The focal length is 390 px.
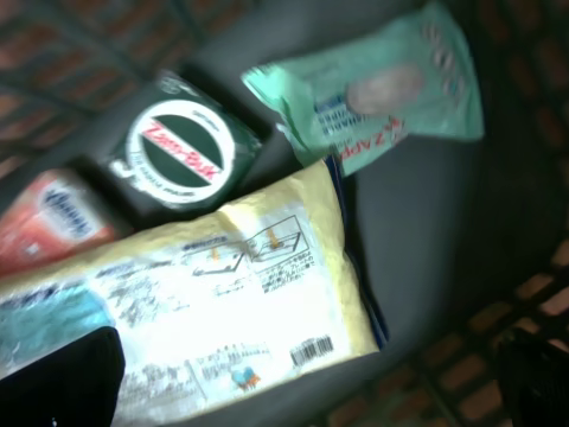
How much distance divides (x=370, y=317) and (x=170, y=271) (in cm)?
12.9

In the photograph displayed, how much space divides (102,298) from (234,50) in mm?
153

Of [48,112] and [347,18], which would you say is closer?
[48,112]

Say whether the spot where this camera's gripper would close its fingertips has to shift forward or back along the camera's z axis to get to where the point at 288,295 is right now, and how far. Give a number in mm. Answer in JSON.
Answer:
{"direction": "forward", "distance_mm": 115}

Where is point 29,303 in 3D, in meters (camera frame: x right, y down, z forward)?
(-0.128, 0.045, 0.199)

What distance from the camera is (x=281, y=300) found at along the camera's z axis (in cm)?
21.0

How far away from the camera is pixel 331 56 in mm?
203

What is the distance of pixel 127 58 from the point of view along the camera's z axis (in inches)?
7.34

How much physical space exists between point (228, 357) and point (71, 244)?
0.106m

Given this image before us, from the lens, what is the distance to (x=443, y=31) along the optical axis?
209 millimetres

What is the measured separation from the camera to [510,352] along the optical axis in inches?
3.27

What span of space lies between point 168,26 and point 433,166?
17.0 centimetres

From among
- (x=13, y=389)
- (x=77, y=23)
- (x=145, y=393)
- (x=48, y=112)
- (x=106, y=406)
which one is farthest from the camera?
(x=145, y=393)

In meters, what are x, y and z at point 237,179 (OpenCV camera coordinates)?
(-0.026, -0.019, 0.223)

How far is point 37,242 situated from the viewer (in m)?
0.215

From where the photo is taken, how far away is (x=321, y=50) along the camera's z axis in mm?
228

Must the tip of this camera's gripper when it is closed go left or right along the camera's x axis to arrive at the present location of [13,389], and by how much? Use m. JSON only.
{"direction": "left", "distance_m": 0.051}

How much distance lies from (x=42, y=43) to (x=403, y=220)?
0.204m

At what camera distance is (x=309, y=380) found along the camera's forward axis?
0.834 ft

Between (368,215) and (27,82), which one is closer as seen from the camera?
(27,82)

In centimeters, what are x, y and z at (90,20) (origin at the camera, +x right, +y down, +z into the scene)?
(-7.3, -7.3, 14.8)

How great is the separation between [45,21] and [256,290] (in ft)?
0.473

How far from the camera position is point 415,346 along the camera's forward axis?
249 millimetres

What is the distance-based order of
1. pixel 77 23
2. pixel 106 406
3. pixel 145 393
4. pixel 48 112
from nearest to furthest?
pixel 106 406
pixel 77 23
pixel 48 112
pixel 145 393

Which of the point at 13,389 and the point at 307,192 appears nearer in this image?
the point at 13,389

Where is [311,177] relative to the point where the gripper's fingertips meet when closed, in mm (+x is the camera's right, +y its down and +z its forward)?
(10, -53, 107)

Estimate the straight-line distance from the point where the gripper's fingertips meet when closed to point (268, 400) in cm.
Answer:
18.5
